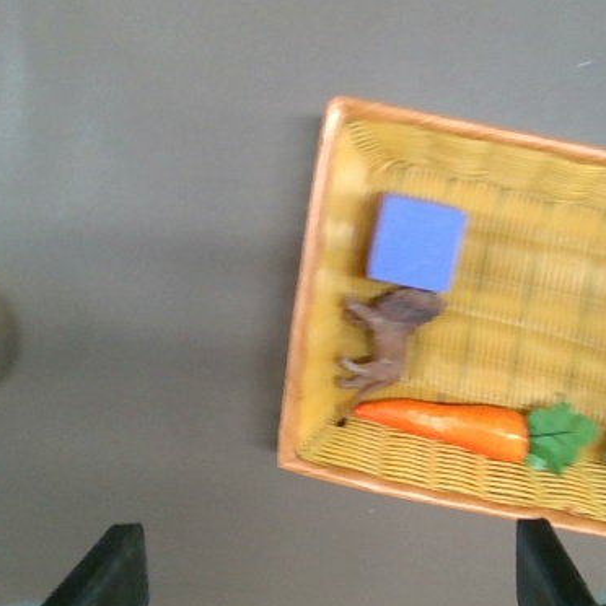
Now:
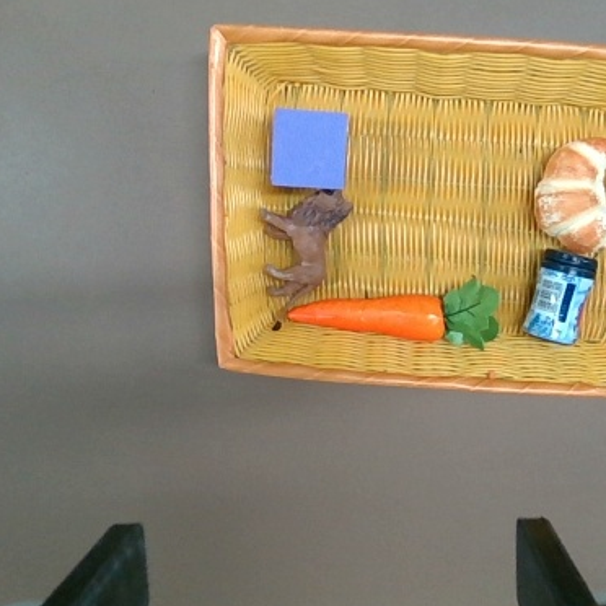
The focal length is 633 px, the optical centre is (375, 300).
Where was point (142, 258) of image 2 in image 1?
[202, 323]
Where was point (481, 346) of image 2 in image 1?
[559, 472]
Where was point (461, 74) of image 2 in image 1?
[588, 183]
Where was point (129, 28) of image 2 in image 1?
[228, 75]
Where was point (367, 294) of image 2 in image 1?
[442, 397]
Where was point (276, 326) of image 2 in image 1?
[340, 422]
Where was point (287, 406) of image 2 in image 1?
[336, 504]
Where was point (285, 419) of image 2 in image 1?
[332, 518]
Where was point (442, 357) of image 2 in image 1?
[517, 480]
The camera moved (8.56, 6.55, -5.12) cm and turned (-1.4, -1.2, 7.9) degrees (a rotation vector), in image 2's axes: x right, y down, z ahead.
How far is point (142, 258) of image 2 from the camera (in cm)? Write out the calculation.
Match in image 1: (202, 323)
Lens distortion: small
With the camera's turn undone = (202, 323) rotated by (1.4, 1.2, -7.9) degrees = (220, 330)
Disparity in x = 220 - 142 = 78 px
Pixels from centre = 220 - 375 = -155 px
Depth = (focal length × move right - pixels from centre × move ahead) / disparity = (633 × 8.56 - (-155) × (-5.12)) / 78 = (5418.48 - 793.6) / 78 = 4624.88 / 78 = 59.3 cm
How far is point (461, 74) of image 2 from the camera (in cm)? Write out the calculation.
Match in image 1: (588, 183)
Lens distortion: small
With the camera's turn undone = (588, 183) rotated by (1.4, 1.2, -7.9) degrees = (585, 137)
Disparity in x = 585 - 461 = 124 px
Pixels from centre = 585 - 375 = 210 px
Depth = (focal length × move right - pixels from centre × move ahead) / disparity = (633 × 8.56 - 210 × (-5.12)) / 124 = (5418.48 - (-1075.2)) / 124 = 6493.68 / 124 = 52.4 cm
